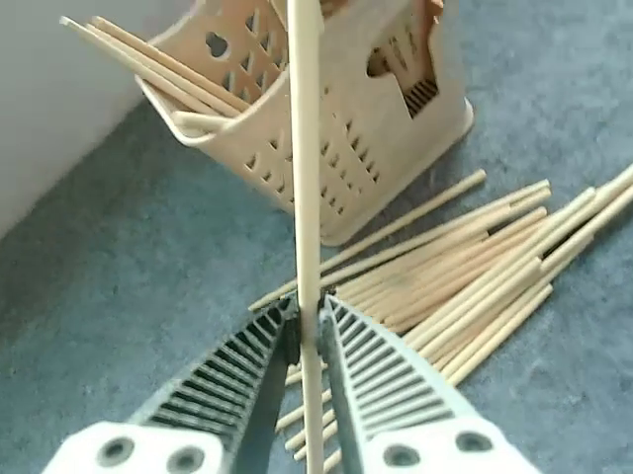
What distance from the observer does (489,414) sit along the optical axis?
25.6cm

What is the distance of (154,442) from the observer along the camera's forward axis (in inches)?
2.90

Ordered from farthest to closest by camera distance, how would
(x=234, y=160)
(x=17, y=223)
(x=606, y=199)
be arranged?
(x=17, y=223) → (x=606, y=199) → (x=234, y=160)

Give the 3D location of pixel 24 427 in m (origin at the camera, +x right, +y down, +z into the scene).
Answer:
(-0.256, 0.167, 0.390)

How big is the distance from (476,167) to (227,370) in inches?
9.91

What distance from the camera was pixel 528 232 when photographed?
27.1 cm

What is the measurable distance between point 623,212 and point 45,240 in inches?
19.41

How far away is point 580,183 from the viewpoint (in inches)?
10.76

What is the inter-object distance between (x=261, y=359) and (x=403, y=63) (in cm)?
18.5

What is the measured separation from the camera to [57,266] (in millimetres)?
436

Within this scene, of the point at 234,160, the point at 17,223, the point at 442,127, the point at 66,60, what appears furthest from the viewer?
the point at 17,223

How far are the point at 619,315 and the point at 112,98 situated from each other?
17.97 inches

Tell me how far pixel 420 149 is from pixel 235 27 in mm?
138

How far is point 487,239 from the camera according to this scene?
11.08 inches

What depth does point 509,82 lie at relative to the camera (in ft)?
1.012

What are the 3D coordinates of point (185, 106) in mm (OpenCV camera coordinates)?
(-67, -67, 229)

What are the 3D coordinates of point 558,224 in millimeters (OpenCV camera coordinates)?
(142, -7, 261)

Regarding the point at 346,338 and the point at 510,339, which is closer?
the point at 346,338

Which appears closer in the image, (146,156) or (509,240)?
(509,240)

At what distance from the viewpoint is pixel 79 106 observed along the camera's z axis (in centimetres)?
43.3

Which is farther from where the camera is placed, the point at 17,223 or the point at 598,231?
the point at 17,223

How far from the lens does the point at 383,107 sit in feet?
0.784

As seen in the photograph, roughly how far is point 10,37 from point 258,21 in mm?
253
